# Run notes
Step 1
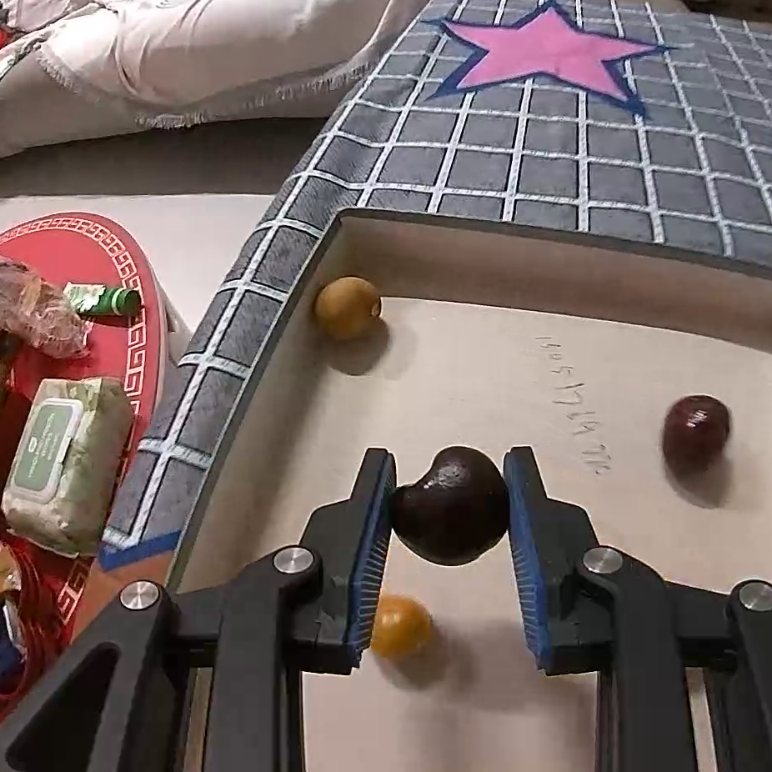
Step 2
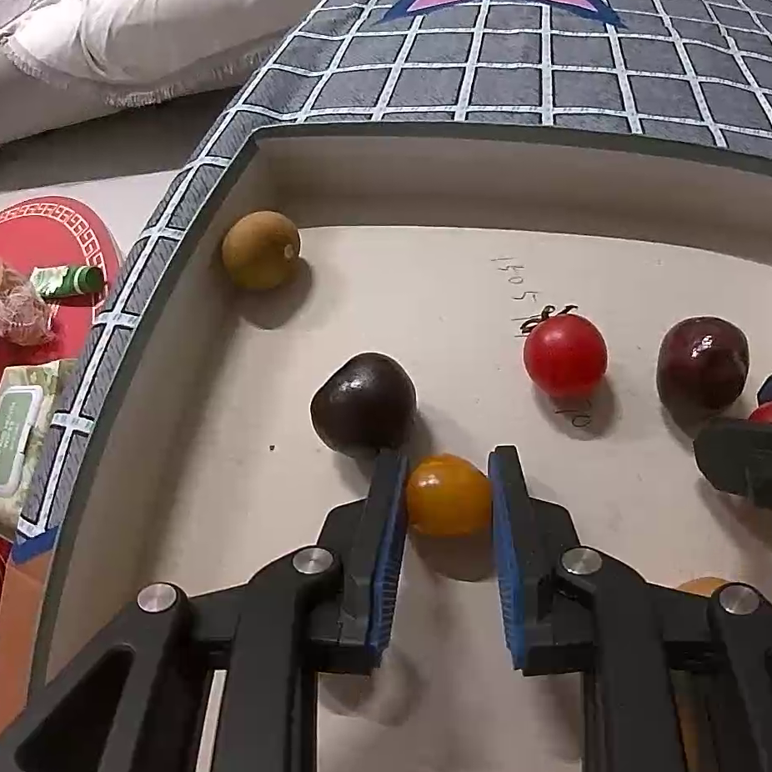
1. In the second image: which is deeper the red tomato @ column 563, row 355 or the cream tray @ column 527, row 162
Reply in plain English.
From the camera's viewpoint, the farther of the red tomato @ column 563, row 355 and the cream tray @ column 527, row 162 is the cream tray.
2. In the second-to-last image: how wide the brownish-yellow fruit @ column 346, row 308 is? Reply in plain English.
The estimated width of the brownish-yellow fruit @ column 346, row 308 is 2.8cm.
